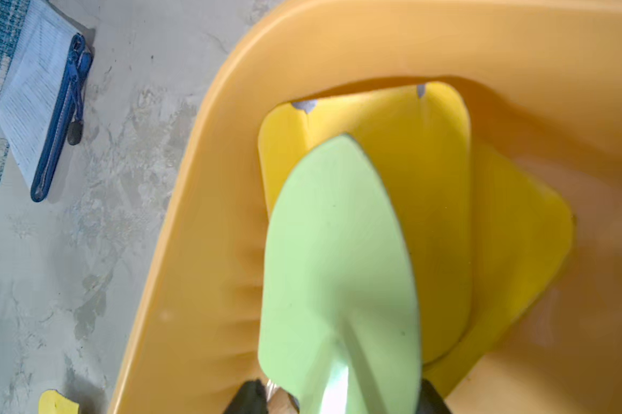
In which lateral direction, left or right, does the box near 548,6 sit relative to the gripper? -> Going by the photo, right.
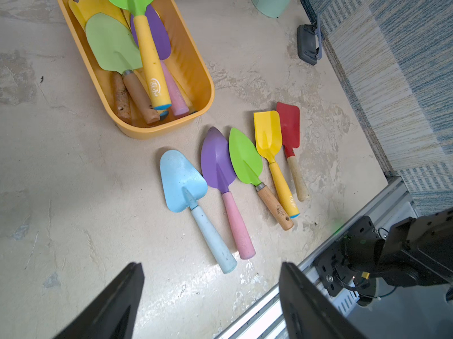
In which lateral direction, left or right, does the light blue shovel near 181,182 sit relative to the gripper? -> Going by the photo, left.
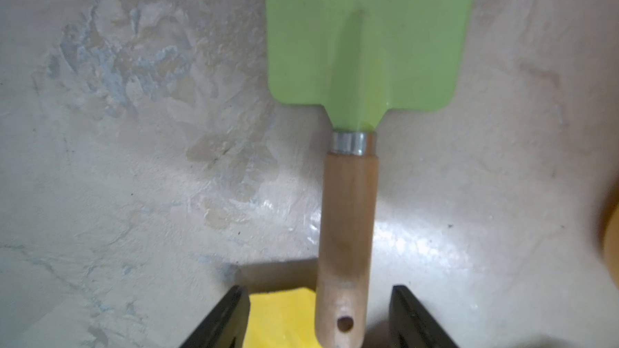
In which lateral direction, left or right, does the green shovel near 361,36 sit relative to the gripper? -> Going by the photo, right.
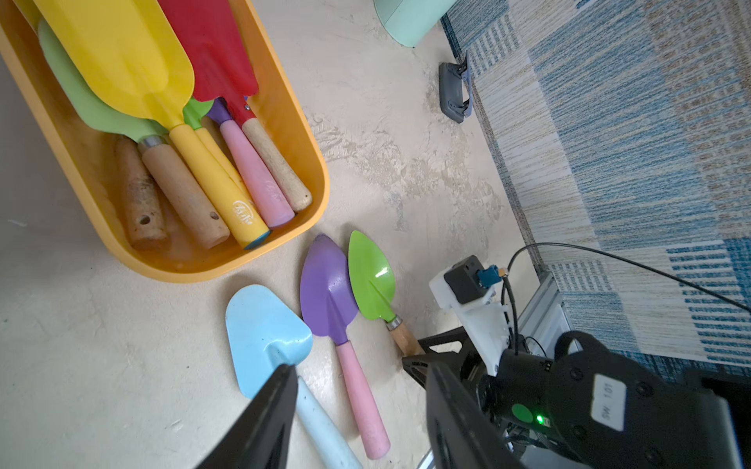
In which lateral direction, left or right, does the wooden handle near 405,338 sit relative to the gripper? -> Going by the photo, right.
